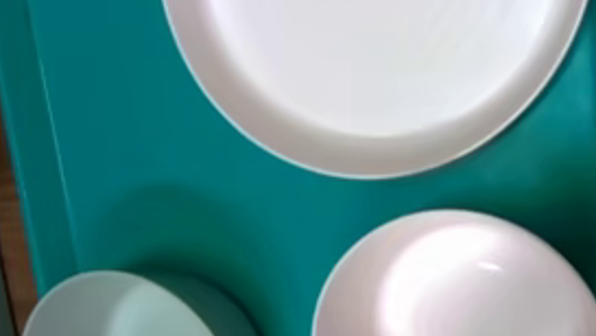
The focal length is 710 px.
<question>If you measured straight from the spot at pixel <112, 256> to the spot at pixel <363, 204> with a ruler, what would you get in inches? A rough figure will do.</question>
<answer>approximately 6 inches</answer>
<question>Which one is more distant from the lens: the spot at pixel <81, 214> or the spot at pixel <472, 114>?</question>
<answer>the spot at pixel <81, 214></answer>
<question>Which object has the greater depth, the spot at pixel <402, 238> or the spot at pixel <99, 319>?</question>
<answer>the spot at pixel <99, 319></answer>
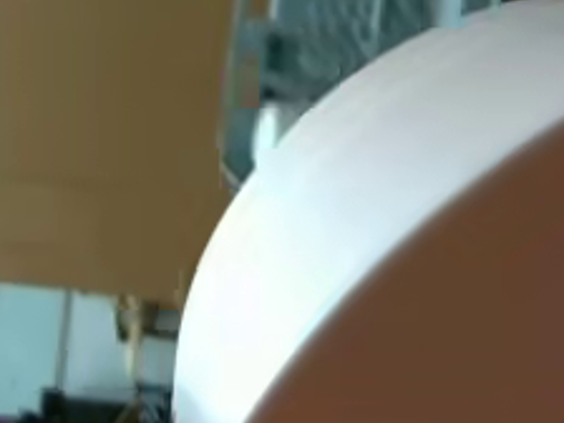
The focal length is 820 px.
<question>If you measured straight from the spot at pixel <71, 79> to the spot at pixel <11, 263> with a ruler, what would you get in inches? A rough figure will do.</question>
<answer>approximately 10 inches</answer>
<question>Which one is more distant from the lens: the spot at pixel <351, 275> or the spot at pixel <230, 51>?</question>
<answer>the spot at pixel <230, 51></answer>
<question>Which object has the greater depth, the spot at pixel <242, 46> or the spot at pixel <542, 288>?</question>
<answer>the spot at pixel <242, 46></answer>
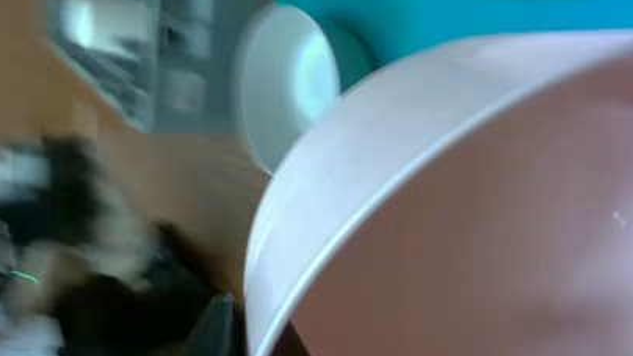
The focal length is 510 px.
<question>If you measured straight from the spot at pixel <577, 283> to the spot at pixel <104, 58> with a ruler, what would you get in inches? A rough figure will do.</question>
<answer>approximately 24 inches</answer>
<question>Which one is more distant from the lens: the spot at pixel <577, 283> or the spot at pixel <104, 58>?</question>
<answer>the spot at pixel <104, 58></answer>
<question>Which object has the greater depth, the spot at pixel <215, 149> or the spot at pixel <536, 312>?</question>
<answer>the spot at pixel <215, 149></answer>
